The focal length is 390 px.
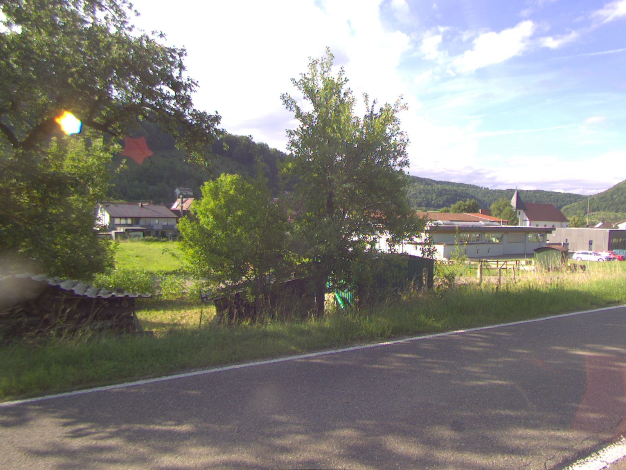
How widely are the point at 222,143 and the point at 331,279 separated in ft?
16.1

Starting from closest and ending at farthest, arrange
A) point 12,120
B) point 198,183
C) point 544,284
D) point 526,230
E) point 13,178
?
point 13,178 < point 12,120 < point 544,284 < point 198,183 < point 526,230

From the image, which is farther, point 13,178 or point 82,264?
point 82,264

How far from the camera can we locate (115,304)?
676 centimetres

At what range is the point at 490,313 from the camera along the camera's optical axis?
735cm

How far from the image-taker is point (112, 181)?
10.8 m

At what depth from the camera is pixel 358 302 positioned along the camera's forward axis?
28.0 ft

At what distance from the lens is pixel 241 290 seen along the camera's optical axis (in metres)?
8.54

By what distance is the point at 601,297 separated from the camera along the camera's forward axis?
956 centimetres

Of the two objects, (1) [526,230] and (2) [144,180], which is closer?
(2) [144,180]

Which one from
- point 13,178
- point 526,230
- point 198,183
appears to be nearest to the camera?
point 13,178

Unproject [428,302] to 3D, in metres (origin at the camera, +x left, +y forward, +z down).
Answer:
(-2.32, 7.69, 1.29)

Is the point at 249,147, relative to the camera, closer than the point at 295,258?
Yes

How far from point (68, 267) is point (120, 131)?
3597 millimetres

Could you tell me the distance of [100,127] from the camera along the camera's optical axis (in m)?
8.45

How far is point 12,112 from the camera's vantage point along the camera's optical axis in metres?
7.73

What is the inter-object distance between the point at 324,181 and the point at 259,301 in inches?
115

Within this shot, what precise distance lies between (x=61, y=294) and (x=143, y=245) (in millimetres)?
55363

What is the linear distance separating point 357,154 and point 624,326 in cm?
553

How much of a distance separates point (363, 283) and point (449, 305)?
2.08 metres

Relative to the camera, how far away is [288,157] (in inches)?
338

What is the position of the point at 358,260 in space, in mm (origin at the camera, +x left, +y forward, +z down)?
(-899, 7491, 478)

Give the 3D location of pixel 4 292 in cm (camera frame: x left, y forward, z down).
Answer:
(479, 600, 86)
